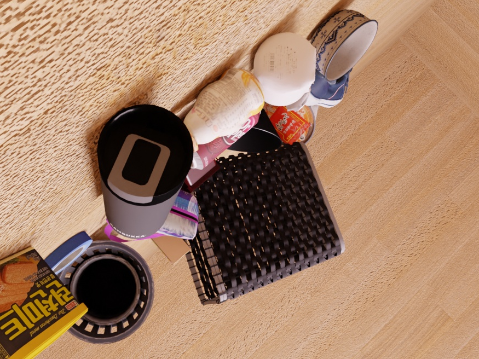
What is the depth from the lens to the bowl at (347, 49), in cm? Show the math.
Edges: (376, 20), (326, 80)
True span across the view ~ 12.4 cm
Span in pixels = sqrt((376 - 326)**2 + (80 - 20)**2) = 78 px
Focal length ~ 500 px
Distance = focal length * true span / span in pixels = 500 * 12.4 / 78 = 79.5 cm
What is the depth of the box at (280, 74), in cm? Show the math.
Edges: (285, 32), (285, 106)
True span across the view ~ 9.8 cm
Span in pixels = 106 - 32 = 74 px
Distance = focal length * true span / span in pixels = 500 * 9.8 / 74 = 66.2 cm
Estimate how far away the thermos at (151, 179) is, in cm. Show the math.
Edges: (143, 104), (143, 238)
True span across the view ~ 14.3 cm
Span in pixels = 238 - 104 = 134 px
Distance = focal length * true span / span in pixels = 500 * 14.3 / 134 = 53.4 cm
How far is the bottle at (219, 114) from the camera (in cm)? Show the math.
Edges: (189, 132), (258, 80)
True span across the view ~ 9.9 cm
Span in pixels = sqrt((258 - 189)**2 + (132 - 80)**2) = 86 px
Distance = focal length * true span / span in pixels = 500 * 9.9 / 86 = 57.6 cm
